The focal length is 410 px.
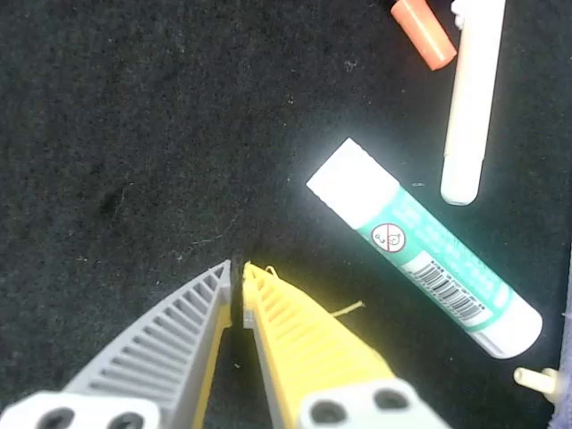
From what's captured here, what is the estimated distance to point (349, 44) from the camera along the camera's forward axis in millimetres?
141

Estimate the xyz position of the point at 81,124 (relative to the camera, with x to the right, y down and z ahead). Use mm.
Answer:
(-65, -28, 136)

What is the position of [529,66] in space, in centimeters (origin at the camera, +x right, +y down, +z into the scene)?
(9.0, -5.1, 14.4)

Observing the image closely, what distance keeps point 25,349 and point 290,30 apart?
13.7 cm

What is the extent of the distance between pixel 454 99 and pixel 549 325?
0.277 ft

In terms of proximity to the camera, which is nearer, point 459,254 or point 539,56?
point 459,254

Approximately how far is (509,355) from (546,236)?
0.155 ft

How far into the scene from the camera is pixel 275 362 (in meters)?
0.091

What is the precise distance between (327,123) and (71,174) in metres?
0.087

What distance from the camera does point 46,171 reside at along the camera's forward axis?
5.29 inches

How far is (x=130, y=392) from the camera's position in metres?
0.080

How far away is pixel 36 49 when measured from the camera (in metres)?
0.136

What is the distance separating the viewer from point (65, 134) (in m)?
0.135

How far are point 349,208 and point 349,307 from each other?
1.51 inches

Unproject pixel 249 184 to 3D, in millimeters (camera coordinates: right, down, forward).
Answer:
(-9, -8, 137)

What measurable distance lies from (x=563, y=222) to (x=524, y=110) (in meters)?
0.041

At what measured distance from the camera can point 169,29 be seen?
0.455 ft

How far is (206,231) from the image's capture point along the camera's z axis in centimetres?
13.5

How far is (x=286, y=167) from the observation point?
0.452 feet
